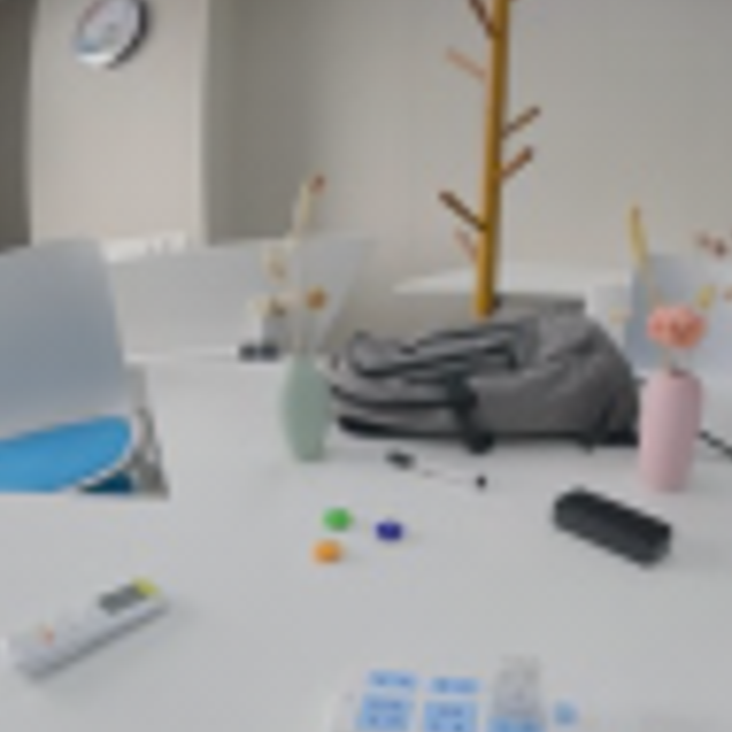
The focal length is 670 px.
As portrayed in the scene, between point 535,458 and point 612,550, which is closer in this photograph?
point 612,550

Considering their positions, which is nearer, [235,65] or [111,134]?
[111,134]

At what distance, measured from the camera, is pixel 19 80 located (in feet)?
10.30

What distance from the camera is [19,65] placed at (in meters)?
3.12

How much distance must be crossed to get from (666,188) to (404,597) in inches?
105.08

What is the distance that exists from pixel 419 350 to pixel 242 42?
8.368 feet

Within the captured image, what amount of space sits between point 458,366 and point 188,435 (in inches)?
17.47

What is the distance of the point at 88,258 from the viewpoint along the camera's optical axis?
1346 millimetres

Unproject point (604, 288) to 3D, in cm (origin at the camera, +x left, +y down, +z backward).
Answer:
(-78.6, -28.6, -218.1)

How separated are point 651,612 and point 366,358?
59.6cm

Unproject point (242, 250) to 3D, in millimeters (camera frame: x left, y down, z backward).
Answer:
(349, -333, -1860)

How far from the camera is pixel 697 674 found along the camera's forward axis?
465 millimetres

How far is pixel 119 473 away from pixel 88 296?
46.9 centimetres

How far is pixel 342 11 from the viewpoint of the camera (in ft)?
9.19

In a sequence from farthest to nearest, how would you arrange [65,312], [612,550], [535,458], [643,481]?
[65,312] > [535,458] > [643,481] > [612,550]

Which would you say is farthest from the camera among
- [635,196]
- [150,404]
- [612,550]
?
[635,196]

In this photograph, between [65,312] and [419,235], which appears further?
[419,235]

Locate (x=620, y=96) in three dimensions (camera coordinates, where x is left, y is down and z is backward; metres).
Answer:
(-1.031, -1.248, -2.662)

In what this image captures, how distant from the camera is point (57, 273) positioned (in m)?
1.32

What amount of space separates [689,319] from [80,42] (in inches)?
115.20

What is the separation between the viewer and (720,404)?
115.7 cm

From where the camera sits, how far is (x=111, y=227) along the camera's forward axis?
2.86 metres

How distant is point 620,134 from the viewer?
8.877ft
